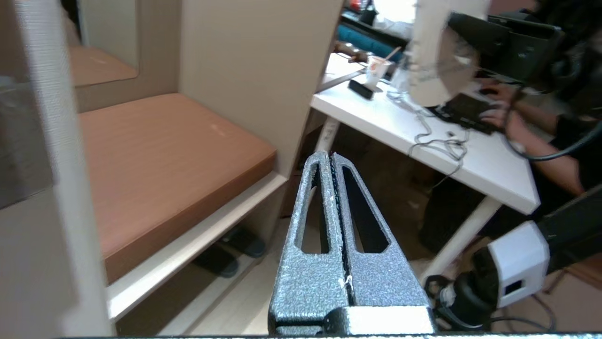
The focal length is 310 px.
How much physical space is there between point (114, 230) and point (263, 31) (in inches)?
23.99

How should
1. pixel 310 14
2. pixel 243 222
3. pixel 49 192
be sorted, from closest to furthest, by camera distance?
1. pixel 49 192
2. pixel 310 14
3. pixel 243 222

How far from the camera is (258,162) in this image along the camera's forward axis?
88.6cm

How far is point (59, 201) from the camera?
0.242m

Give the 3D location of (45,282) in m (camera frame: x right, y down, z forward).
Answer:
(-0.223, 0.095, 0.266)

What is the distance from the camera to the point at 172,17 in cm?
92.5

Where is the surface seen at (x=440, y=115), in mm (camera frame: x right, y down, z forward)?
(444, -183, 973)

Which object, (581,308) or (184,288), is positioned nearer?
(184,288)

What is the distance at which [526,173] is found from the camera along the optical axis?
79.7 cm

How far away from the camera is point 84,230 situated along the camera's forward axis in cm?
27.7

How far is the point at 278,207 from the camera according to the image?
42.40 inches

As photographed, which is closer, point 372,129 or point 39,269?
point 39,269

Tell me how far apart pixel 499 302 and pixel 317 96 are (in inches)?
23.97

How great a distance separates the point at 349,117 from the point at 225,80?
42.0 centimetres

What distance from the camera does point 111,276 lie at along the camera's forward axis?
1.840 ft

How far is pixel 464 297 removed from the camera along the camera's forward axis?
56.3 centimetres

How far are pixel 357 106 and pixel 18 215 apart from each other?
760mm

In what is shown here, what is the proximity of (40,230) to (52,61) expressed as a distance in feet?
0.441

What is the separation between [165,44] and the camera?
0.950m

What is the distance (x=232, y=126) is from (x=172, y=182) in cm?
34.0

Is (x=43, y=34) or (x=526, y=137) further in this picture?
(x=526, y=137)

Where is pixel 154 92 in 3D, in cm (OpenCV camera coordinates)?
(-48.0, -26.4, 100.1)

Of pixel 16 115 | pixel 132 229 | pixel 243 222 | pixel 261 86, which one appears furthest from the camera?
pixel 243 222
